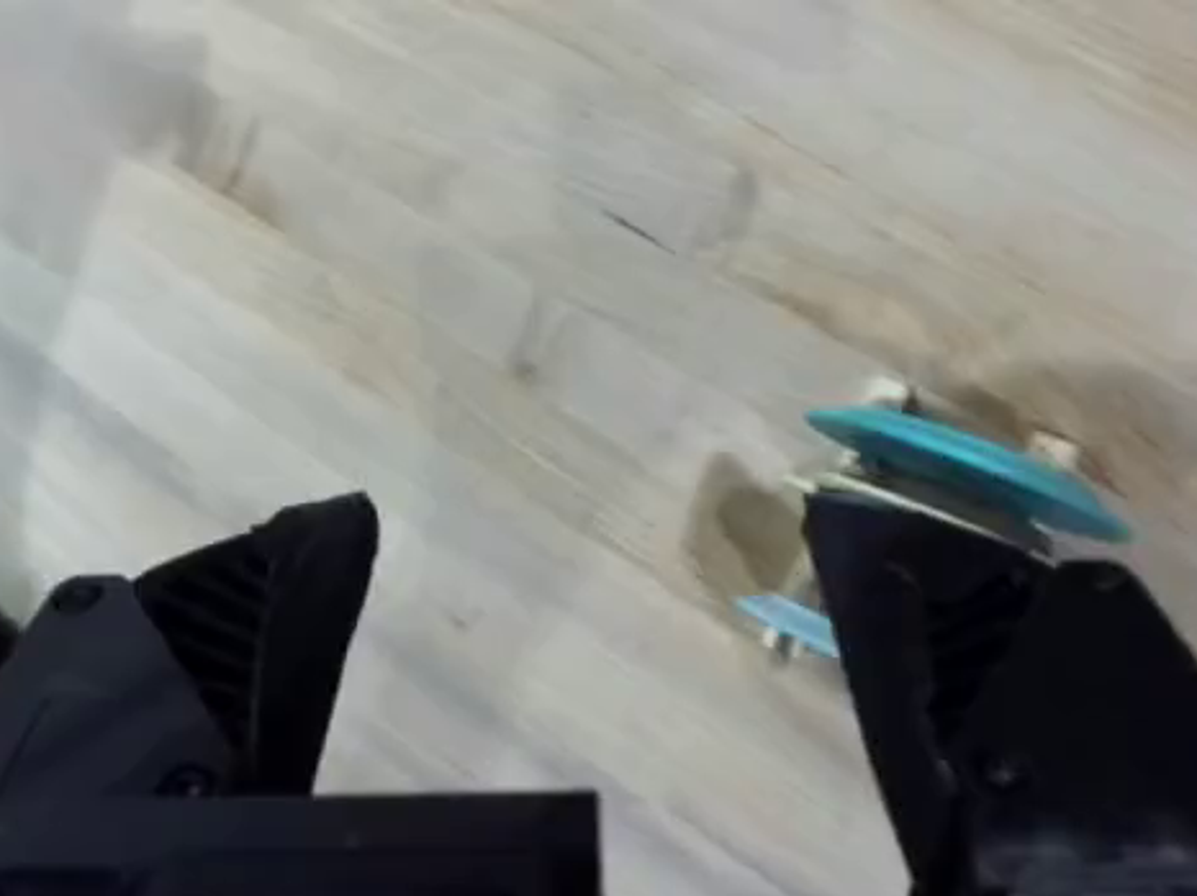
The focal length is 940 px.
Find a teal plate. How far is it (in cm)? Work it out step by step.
Pixel: (928, 450)
Endpoints: (825, 411), (1125, 525)
Size in pixels = √((1125 - 825)² + (525 - 411)²) = 321 px
Real size ≈ 9.7 cm
Depth = focal length × real size / size in pixels = 940 × 9.7 / 321 = 28.4 cm
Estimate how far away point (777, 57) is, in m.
0.411
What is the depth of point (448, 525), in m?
0.470
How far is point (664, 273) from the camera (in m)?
0.430
